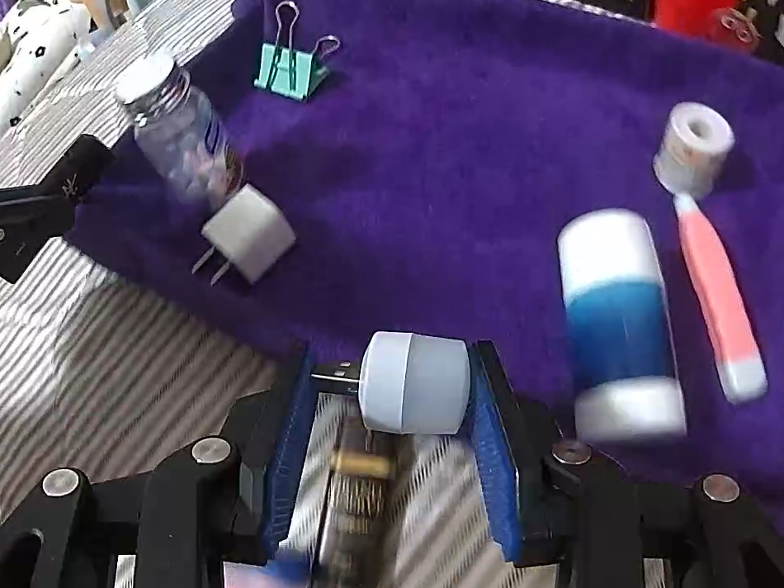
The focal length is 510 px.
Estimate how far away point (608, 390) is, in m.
0.134
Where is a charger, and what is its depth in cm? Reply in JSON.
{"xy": [250, 231], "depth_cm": 20.1}
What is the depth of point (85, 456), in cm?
18.4
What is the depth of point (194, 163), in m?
0.213
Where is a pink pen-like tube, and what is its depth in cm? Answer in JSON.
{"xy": [741, 369], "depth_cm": 14.2}
